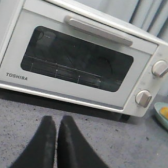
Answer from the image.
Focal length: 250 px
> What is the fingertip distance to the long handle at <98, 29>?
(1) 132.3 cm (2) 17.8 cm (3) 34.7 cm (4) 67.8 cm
3
